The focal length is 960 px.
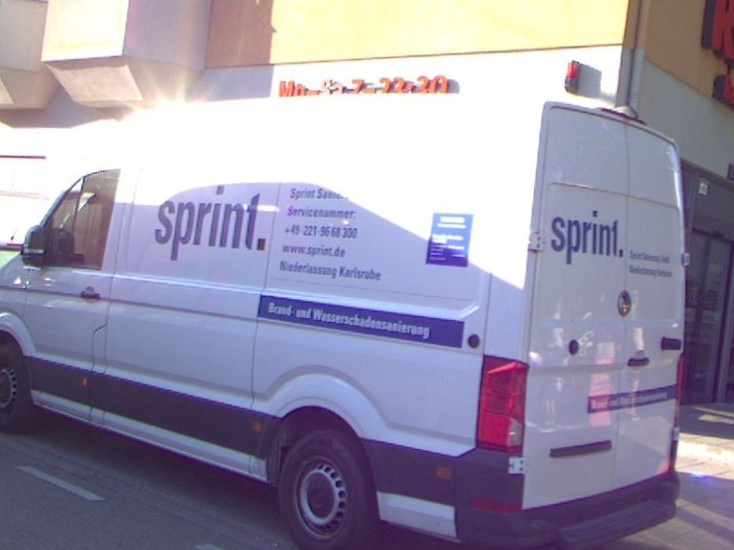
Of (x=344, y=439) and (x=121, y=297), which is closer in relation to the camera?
(x=344, y=439)

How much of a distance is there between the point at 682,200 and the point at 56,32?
1164cm

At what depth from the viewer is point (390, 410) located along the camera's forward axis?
194 inches

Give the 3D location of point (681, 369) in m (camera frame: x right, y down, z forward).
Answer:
(1.91, 0.55, 5.71)

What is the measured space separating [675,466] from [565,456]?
1363mm

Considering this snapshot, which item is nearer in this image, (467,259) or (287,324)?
(467,259)

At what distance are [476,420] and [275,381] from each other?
139cm

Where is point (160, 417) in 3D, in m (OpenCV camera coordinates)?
(-1.33, 0.89, 6.22)

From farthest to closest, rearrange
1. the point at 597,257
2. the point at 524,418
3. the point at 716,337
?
the point at 716,337, the point at 597,257, the point at 524,418

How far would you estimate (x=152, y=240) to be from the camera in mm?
6490

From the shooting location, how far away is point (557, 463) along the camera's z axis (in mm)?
4698

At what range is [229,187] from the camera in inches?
237

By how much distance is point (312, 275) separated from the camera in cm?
544

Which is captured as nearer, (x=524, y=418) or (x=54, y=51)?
(x=524, y=418)

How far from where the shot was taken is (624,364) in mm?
5084

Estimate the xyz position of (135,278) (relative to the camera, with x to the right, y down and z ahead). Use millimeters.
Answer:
(-1560, 31, 6578)

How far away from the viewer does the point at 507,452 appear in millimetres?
4496

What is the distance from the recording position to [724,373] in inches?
512

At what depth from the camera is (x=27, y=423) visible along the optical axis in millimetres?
7568

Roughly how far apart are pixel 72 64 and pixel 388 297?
1088 cm

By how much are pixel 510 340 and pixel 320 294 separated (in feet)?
4.15

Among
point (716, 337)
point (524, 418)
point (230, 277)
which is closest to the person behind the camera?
point (524, 418)

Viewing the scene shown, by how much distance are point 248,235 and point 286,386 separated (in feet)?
3.12
